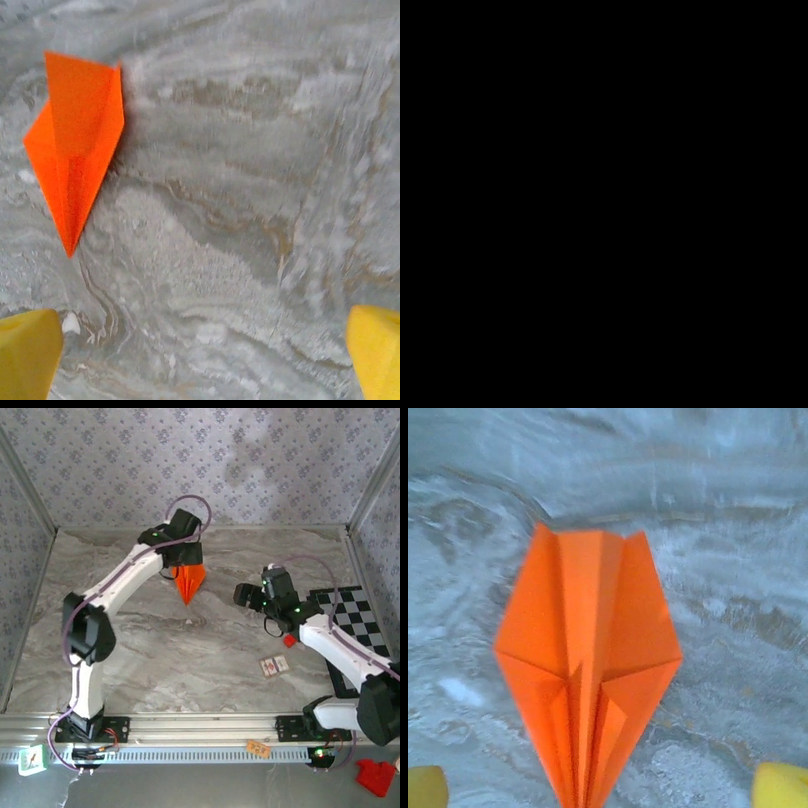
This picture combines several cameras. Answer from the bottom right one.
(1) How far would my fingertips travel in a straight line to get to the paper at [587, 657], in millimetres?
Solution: 145 mm
